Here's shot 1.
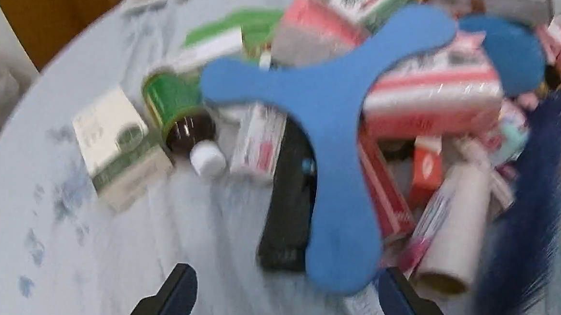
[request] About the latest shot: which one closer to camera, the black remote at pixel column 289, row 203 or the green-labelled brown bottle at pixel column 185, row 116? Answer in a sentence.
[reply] Pretty sure it's the black remote.
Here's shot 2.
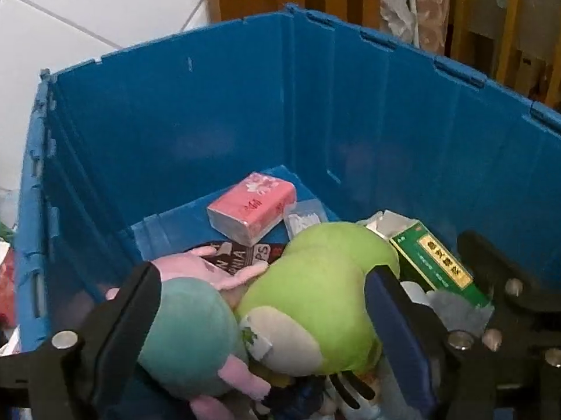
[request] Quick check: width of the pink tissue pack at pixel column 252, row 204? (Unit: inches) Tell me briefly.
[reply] 5.0 inches wide.
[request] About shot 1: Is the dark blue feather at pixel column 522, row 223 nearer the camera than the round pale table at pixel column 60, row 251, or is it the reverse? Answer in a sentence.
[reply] The closer one is the dark blue feather.
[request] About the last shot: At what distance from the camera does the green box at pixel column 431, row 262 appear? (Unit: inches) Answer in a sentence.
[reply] I'd estimate 14.2 inches.
